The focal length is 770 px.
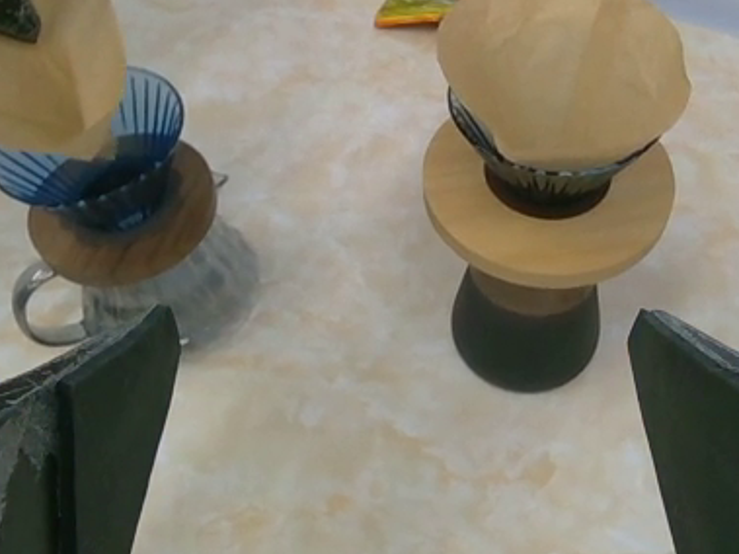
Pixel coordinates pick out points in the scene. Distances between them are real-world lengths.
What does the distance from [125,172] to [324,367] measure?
0.537ft

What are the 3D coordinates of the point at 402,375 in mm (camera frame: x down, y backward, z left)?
(59, -466, -21)

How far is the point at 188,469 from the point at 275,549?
0.070 metres

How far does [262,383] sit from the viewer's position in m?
0.472

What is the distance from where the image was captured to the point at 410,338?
1.577 feet

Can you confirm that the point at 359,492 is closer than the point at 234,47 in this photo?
Yes

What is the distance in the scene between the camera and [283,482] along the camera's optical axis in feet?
1.431

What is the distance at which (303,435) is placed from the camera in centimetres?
45.1

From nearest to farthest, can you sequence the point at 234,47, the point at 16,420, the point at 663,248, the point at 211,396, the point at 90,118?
the point at 16,420 < the point at 90,118 < the point at 211,396 < the point at 663,248 < the point at 234,47

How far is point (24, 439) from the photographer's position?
9.4 cm

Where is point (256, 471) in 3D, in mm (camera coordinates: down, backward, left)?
(108, -441, 62)

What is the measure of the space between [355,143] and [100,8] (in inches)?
10.43

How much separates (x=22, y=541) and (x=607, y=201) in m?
0.300

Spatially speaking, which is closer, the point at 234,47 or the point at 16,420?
the point at 16,420

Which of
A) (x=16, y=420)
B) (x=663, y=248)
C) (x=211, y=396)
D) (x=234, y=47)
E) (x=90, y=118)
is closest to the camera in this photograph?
(x=16, y=420)

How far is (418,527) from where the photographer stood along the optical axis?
415 millimetres

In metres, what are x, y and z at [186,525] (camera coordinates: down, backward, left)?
(0.133, -0.429, 0.098)

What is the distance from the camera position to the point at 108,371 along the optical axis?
0.119 metres

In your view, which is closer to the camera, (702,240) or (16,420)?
(16,420)

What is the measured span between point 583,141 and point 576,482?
0.217 metres

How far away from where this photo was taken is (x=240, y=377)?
0.476 m

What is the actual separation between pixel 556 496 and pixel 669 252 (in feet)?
0.610

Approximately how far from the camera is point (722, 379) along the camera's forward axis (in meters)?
0.105
